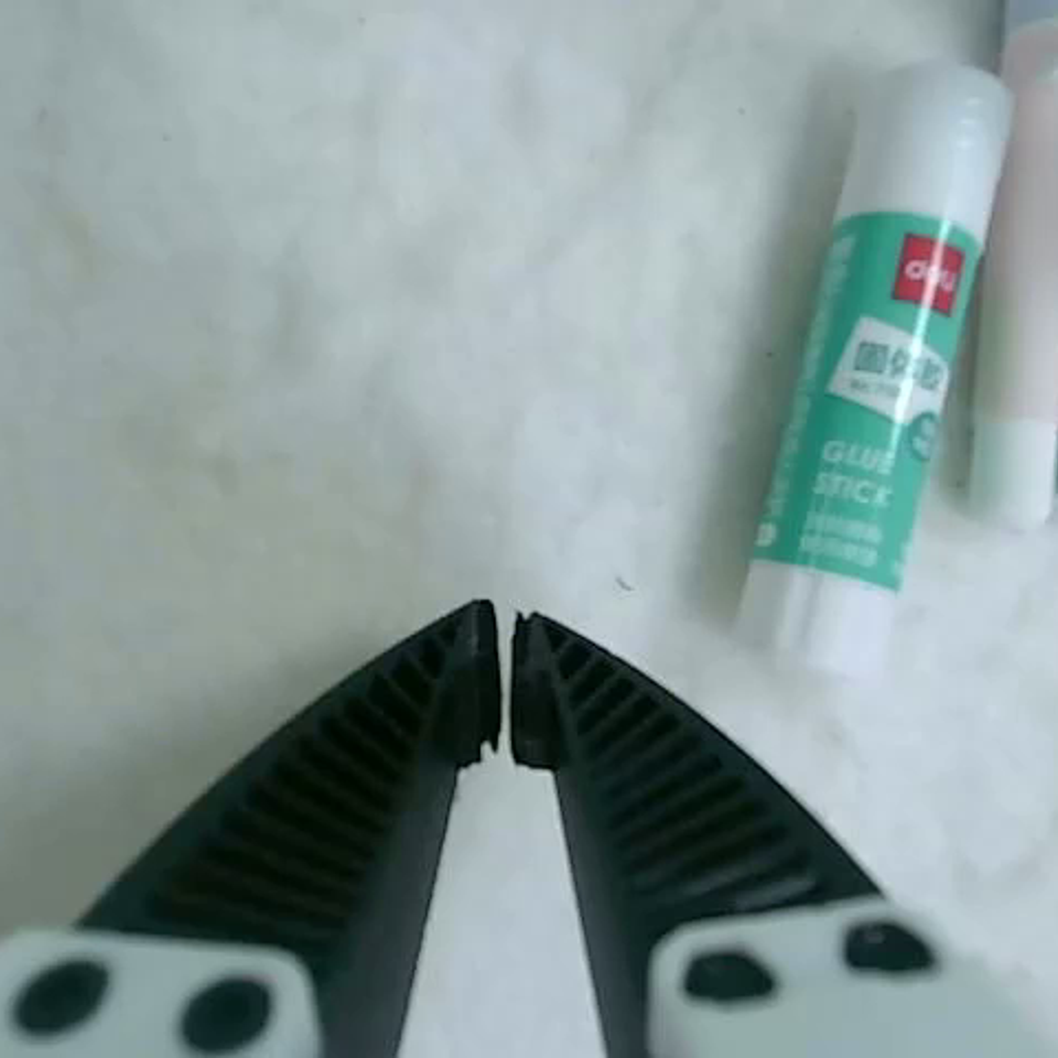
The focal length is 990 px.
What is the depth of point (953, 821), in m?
0.19
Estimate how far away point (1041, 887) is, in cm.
19.3
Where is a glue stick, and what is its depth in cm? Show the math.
Location: (935, 122)
Edge pixels: (805, 663), (946, 64)
Size in the image = sqrt((946 - 805)^2 + (663 - 64)^2) = 615 px
True size ≈ 10.5 cm
Depth = focal length * true size / size in the image = 990 * 10.5 / 615 = 16.9 cm
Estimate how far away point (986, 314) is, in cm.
19.1
